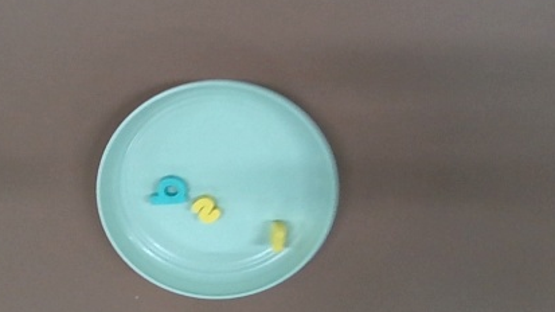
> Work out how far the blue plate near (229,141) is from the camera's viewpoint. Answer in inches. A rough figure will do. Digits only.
17
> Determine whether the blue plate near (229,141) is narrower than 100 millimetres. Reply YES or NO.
NO.
